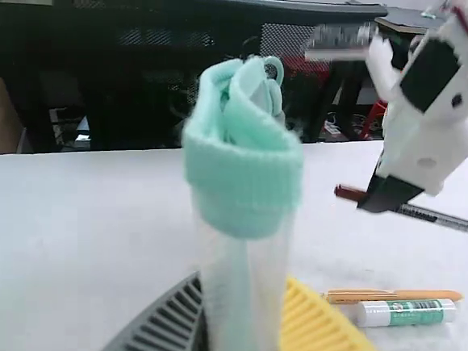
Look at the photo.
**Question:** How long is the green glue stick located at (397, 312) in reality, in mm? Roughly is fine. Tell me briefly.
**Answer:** I'd guess 80 millimeters.

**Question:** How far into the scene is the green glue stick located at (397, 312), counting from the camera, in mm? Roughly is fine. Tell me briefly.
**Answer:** Looks like 292 millimeters.

